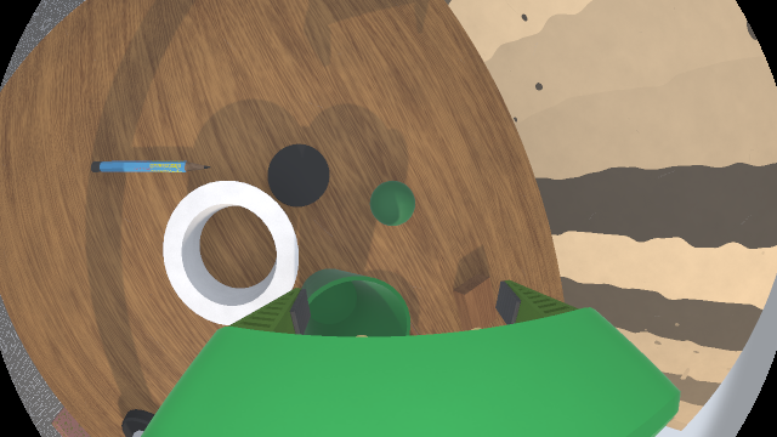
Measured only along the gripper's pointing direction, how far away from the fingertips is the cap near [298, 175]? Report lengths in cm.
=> 11.3 cm
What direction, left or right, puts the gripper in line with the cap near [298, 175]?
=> Left
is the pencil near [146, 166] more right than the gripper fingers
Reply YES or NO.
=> NO
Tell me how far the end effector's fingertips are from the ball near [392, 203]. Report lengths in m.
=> 0.114 m
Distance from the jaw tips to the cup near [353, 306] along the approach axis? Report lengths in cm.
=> 11.0 cm
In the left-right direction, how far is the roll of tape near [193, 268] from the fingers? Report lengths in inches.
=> 6.4 in to the left
